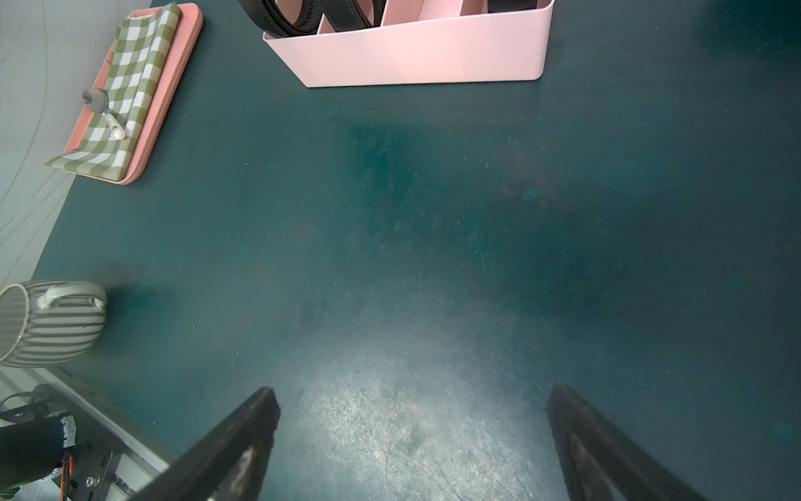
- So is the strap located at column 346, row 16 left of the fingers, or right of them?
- My answer: left.
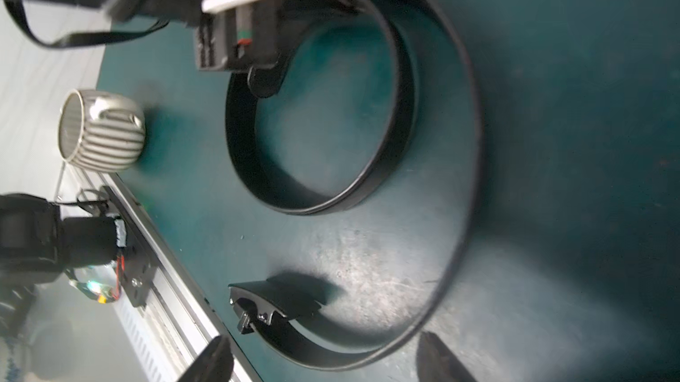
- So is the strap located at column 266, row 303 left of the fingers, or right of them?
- My answer: left.
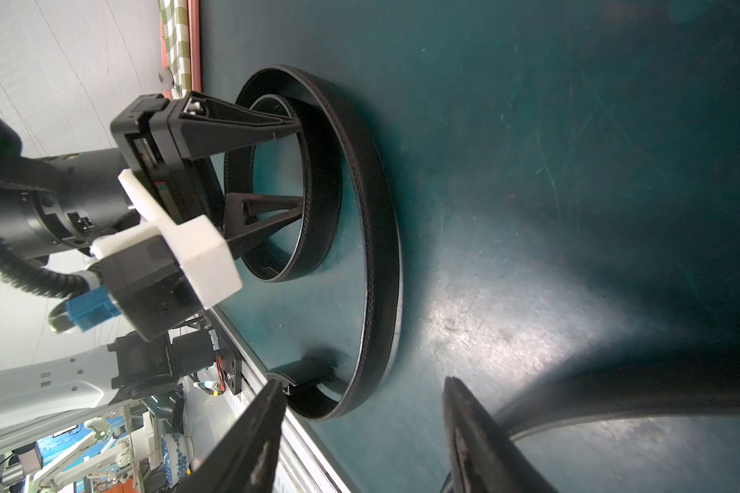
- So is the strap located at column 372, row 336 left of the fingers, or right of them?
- My answer: right.
